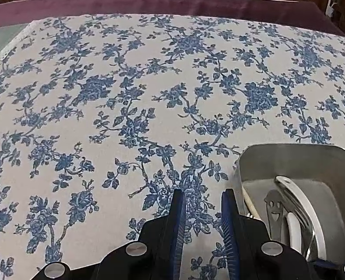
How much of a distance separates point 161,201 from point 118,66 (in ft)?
0.793

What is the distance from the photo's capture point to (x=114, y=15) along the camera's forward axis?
0.537 m

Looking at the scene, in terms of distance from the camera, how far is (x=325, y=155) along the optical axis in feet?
0.751

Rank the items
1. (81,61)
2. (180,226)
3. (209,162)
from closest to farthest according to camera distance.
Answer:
(180,226)
(209,162)
(81,61)

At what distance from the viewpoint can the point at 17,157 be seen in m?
0.278

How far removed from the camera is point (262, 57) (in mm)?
431

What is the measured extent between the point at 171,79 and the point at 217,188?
185mm

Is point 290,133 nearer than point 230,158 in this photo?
No

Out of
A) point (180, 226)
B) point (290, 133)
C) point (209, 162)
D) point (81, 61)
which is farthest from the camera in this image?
point (81, 61)

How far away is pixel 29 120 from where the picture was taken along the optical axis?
31.9cm

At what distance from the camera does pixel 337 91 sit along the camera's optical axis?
0.373 m

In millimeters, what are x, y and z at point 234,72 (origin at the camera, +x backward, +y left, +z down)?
(-394, -94, -102)

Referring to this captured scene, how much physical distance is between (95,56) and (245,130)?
0.901ft

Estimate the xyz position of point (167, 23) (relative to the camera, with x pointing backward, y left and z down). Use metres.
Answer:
(-0.514, 0.015, -0.237)

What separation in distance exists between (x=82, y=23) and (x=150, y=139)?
14.47 inches

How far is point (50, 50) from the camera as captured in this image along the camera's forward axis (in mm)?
445

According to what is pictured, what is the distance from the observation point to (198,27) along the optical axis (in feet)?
1.653

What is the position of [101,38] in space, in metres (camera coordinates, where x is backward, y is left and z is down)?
(-0.467, 0.136, -0.187)

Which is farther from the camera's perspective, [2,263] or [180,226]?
[2,263]

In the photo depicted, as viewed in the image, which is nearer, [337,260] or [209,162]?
[337,260]

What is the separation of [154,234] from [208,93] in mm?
286

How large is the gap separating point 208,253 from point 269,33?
46.3 cm

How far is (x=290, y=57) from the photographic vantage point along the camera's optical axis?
17.30 inches
